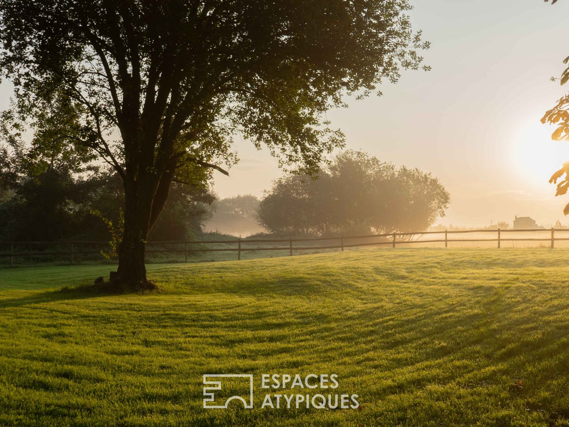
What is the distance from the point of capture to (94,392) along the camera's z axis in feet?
21.7

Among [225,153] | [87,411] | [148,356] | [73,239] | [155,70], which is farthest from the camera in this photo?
[73,239]

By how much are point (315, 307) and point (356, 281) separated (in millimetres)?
4463

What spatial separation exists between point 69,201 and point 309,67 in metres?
29.1

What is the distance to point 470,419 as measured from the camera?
5.47 m

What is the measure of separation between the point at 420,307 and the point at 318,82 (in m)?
8.97

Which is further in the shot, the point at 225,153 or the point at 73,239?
the point at 73,239

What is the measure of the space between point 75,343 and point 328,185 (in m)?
53.9

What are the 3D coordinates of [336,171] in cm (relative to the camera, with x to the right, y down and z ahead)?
(716, -578, 6270)

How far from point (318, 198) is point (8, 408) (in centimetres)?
5689

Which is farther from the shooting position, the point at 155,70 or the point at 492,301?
the point at 155,70

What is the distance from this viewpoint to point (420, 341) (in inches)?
364

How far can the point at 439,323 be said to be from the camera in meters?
10.5

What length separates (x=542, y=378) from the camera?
6614 millimetres

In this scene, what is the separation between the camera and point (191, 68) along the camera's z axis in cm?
1509

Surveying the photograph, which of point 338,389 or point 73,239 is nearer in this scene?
point 338,389

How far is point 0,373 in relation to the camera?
7.04 metres

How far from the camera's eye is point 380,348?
9003 mm

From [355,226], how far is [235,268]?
3579 cm

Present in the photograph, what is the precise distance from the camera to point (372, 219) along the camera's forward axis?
6087 centimetres

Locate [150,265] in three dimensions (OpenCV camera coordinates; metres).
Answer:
(-8.12, 3.12, 27.56)

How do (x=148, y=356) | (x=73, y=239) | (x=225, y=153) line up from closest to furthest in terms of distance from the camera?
(x=148, y=356)
(x=225, y=153)
(x=73, y=239)

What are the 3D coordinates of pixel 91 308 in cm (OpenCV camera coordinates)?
(-547, 269, 1291)
